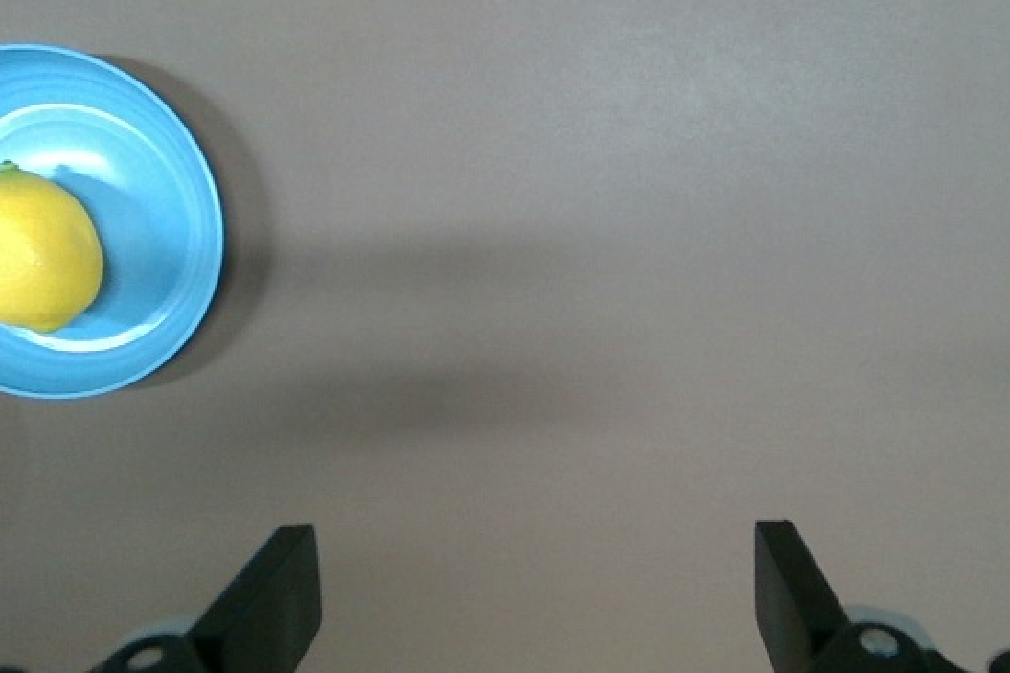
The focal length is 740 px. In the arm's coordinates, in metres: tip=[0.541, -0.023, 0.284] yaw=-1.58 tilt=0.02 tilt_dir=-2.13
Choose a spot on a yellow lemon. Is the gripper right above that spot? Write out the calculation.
Yellow lemon: pixel (33, 250)
Where the gripper would land: (555, 300)
Error right in the image ≈ -0.266 m
Error up in the image ≈ 0.042 m
Image right, in the arm's axes = (cos(yaw), sin(yaw)) = (cos(-1.58), sin(-1.58)) = (-0.009, -1.000)
Image up, in the arm's axes = (-sin(yaw), cos(yaw)) = (1.000, -0.009)
Move = error right × image right + error up × image up = -0.266 × (-0.009, -1.000) + 0.042 × (1.000, -0.009) = (0.044, 0.266) m
Goal = tip + move = (0.541, -0.023) + (0.044, 0.266) = (0.585, 0.243) m
Distance to move = √(0.044² + 0.266²) = 0.270 m
Lined up (within 0.02 m)? 0.270 ≥ 0.02, so no
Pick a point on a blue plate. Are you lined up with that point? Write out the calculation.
Blue plate: pixel (163, 240)
Where the gripper would land: (555, 300)
Error right in the image ≈ -0.226 m
Error up in the image ≈ 0.041 m
Image right, in the arm's axes = (cos(yaw), sin(yaw)) = (cos(-1.58), sin(-1.58)) = (-0.009, -1.000)
Image up, in the arm's axes = (-sin(yaw), cos(yaw)) = (1.000, -0.009)
Move = error right × image right + error up × image up = -0.226 × (-0.009, -1.000) + 0.041 × (1.000, -0.009) = (0.043, 0.226) m
Goal = tip + move = (0.541, -0.023) + (0.043, 0.226) = (0.584, 0.203) m
Distance to move = √(0.043² + 0.226²) = 0.230 m
Lined up (within 0.02 m)? 0.230 ≥ 0.02, so no
